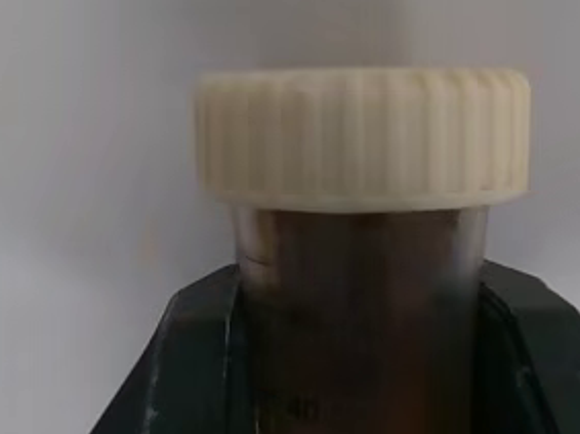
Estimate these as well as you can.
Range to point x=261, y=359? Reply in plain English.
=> Point x=261, y=359 has a depth from the camera of 8.2 cm.
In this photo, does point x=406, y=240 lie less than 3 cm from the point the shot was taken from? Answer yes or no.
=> No.
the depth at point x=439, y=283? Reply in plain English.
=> Relative to the camera, point x=439, y=283 sits at a depth of 7.7 cm.
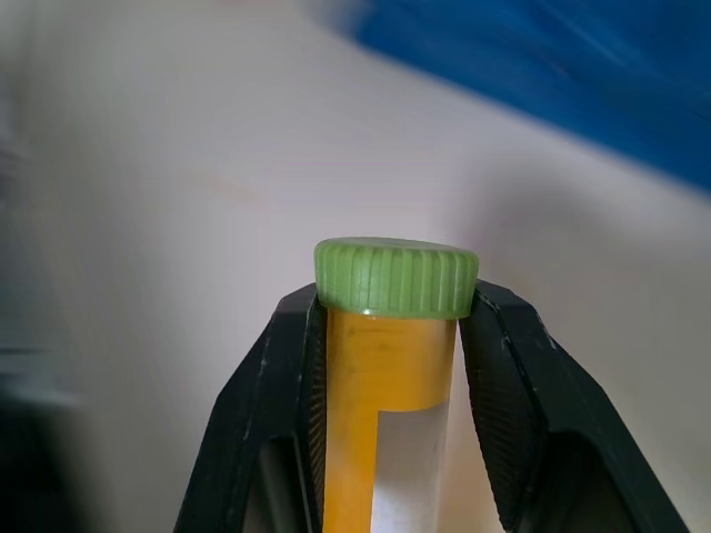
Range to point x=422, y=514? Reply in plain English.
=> Point x=422, y=514 has a depth from the camera of 9.3 cm.
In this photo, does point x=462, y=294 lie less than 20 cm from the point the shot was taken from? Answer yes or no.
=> Yes.
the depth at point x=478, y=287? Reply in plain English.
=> Relative to the camera, point x=478, y=287 sits at a depth of 9.0 cm.
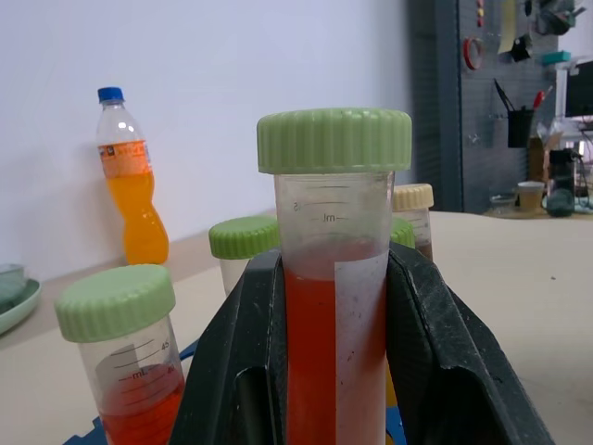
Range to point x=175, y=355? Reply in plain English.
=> Point x=175, y=355 has a depth from the camera of 12.7 cm.
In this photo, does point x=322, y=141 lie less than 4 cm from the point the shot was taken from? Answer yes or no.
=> No.
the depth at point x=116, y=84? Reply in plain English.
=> Relative to the camera, point x=116, y=84 sits at a depth of 54.1 cm.
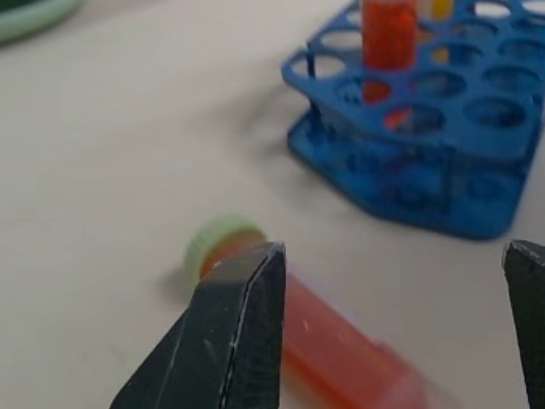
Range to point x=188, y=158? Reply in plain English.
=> Point x=188, y=158 has a depth from the camera of 33.5 cm.
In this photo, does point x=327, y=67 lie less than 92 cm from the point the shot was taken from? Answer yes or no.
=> Yes.
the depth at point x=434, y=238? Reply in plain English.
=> Relative to the camera, point x=434, y=238 sits at a depth of 26.3 cm.
